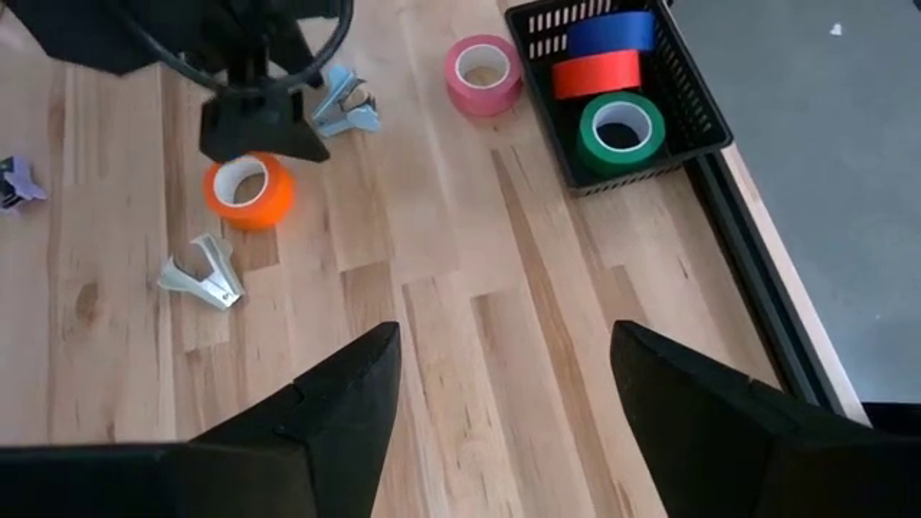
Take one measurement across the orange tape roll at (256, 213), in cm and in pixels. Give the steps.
Real size ~ 6.4 cm
Edge pixels: (209, 206), (292, 179)
Apparent size = sqrt((292 - 209)**2 + (206 - 179)**2) = 87 px
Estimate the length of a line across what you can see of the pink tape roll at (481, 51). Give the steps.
Real size ~ 6.6 cm
Edge pixels: (483, 35), (483, 115)
Apparent size = 115 - 35 = 80 px
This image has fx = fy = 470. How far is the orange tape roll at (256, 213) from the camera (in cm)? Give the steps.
Depth = focal length * real size / apparent size = 470 * 6.4 / 87 = 34.6 cm
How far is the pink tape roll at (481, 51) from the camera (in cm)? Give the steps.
Depth = focal length * real size / apparent size = 470 * 6.6 / 80 = 38.8 cm
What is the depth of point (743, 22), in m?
1.394
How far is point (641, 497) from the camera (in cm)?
29.2
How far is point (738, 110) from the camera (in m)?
1.303
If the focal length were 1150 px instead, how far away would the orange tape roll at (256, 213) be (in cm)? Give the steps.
Depth = focal length * real size / apparent size = 1150 * 6.4 / 87 = 84.6 cm
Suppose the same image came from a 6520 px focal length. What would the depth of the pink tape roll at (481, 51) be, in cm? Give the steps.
Depth = focal length * real size / apparent size = 6520 * 6.6 / 80 = 537.9 cm
